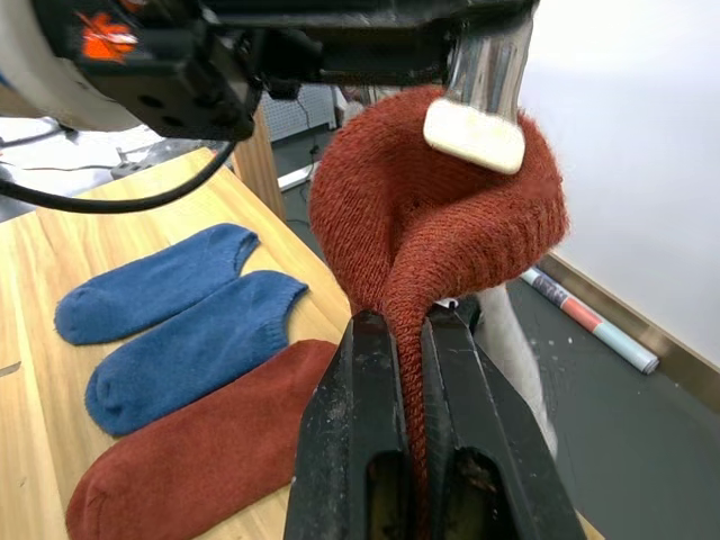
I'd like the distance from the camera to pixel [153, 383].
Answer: 12.3 inches
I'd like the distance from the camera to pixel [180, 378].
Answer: 12.5 inches
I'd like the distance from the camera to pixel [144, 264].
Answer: 15.9 inches
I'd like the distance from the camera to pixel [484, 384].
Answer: 2.6 inches
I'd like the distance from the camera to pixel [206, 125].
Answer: 4.3 inches
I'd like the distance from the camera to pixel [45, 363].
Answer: 13.5 inches
